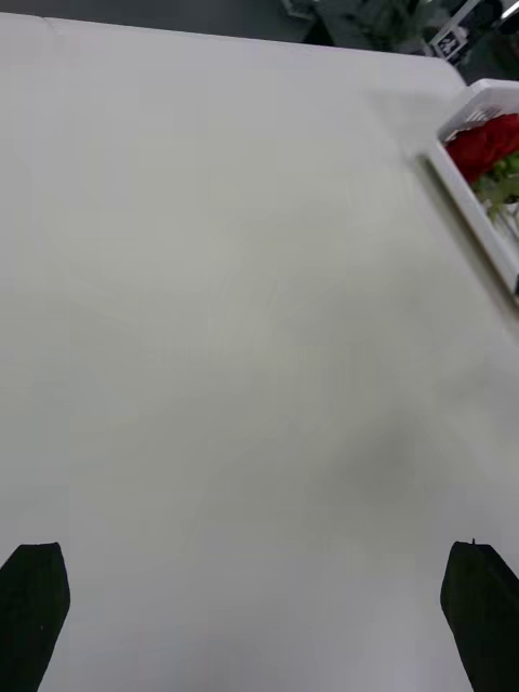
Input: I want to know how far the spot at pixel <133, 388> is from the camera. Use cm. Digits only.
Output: 29.8
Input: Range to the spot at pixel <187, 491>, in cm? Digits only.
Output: 29.2
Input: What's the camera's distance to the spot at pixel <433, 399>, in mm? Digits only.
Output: 470
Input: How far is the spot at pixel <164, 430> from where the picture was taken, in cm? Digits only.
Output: 29.9
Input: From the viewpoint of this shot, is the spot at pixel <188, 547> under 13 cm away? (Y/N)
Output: N
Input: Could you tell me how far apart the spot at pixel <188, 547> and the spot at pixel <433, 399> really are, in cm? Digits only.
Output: 31.6
